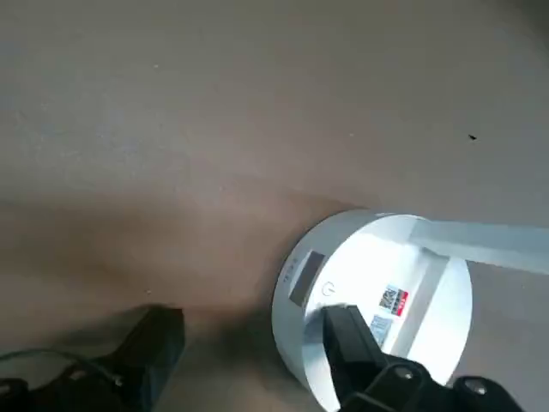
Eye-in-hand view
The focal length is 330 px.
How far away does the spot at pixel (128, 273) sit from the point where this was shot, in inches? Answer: Estimated at 6.1 in.
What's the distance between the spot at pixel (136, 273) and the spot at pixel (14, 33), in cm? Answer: They're about 11.1 cm apart.
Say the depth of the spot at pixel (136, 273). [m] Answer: About 0.157 m.
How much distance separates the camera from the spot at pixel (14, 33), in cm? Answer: I'd say 13.3 cm.
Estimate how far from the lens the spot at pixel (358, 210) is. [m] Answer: I'd say 0.196 m.
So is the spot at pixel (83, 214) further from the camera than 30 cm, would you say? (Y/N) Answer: N
